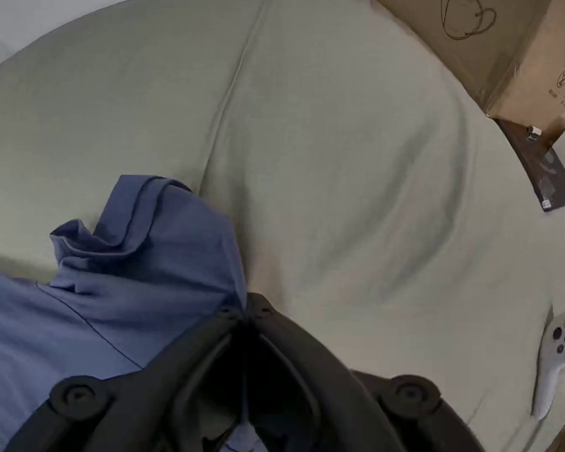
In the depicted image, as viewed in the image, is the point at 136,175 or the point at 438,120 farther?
the point at 438,120

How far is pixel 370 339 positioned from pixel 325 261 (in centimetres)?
6.3

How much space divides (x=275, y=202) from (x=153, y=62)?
0.258 meters

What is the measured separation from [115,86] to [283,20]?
0.278m

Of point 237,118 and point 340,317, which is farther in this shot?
point 237,118

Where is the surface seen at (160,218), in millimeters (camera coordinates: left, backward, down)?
(83, -151, -4)

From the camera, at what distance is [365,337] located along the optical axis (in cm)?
14.7

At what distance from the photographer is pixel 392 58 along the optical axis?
0.273 m

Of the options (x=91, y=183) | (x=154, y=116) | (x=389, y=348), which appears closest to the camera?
(x=389, y=348)

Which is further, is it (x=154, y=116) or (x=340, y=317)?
(x=154, y=116)

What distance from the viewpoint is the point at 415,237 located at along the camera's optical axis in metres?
0.175

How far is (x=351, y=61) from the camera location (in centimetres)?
25.5

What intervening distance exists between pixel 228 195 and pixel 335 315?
0.113 m

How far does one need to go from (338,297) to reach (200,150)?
0.511 ft

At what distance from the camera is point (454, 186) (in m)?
0.198

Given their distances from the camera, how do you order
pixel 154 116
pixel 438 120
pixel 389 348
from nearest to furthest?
pixel 389 348 → pixel 154 116 → pixel 438 120

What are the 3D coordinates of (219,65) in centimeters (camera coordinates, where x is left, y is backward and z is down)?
(6.8, -23.2, -18.7)

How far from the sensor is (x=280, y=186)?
179 millimetres

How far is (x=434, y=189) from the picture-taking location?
0.194 m

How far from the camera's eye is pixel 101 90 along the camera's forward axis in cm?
21.0

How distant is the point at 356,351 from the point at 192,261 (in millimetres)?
123

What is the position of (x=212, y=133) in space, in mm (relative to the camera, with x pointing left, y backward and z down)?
(60, -193, -81)

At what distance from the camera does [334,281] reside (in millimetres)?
158
